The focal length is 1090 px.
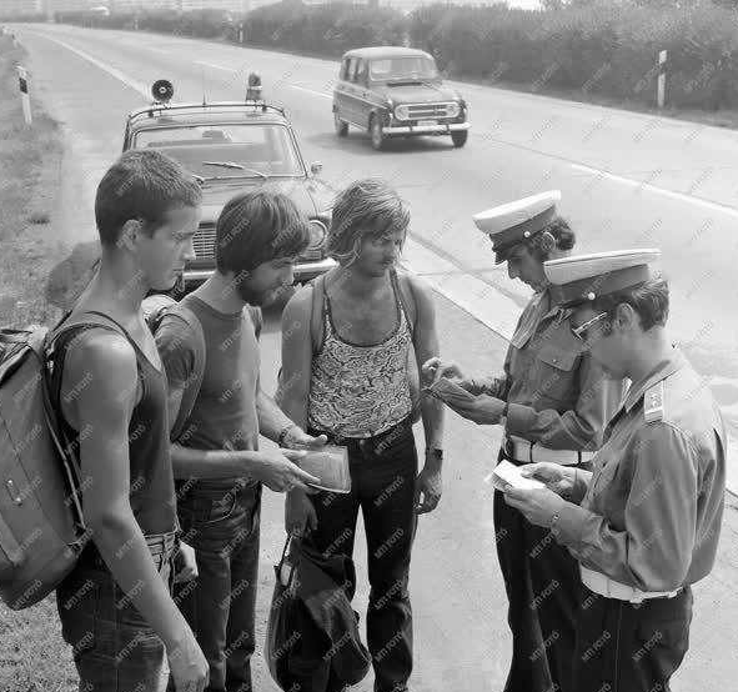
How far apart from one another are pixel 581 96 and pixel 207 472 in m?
30.0

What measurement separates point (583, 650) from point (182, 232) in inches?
67.3

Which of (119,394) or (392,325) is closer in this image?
(119,394)

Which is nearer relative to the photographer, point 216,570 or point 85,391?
point 85,391

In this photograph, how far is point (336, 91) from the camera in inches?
942

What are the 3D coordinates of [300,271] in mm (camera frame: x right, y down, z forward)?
(-672, -727, 10654)

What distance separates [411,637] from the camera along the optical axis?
439cm

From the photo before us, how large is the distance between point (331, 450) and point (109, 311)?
1.29m

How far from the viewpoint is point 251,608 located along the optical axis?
399 cm

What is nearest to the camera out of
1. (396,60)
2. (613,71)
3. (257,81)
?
(257,81)

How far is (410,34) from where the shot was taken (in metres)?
48.8

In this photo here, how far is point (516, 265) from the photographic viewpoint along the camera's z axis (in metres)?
4.10

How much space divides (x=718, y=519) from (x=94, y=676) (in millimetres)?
1780

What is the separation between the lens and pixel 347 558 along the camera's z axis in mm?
4300

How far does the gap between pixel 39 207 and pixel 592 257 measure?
1488 centimetres

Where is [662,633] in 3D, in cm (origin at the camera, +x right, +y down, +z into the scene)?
(84, 83, 312)

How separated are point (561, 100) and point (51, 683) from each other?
28611mm

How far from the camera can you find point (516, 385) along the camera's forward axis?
408 centimetres

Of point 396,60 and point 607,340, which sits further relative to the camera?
point 396,60

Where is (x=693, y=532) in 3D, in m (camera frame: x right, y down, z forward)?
(0.87, 0.50, 2.93)

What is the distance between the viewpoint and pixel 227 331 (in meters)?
3.60

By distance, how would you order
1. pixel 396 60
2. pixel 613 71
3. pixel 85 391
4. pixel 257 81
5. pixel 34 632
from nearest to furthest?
pixel 85 391 < pixel 34 632 < pixel 257 81 < pixel 396 60 < pixel 613 71

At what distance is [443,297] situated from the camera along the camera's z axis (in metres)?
10.7
